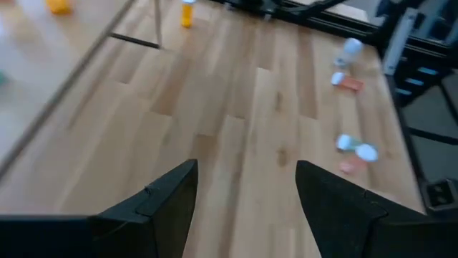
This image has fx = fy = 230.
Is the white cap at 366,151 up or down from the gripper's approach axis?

down

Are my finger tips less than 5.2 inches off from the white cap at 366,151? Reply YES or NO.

NO

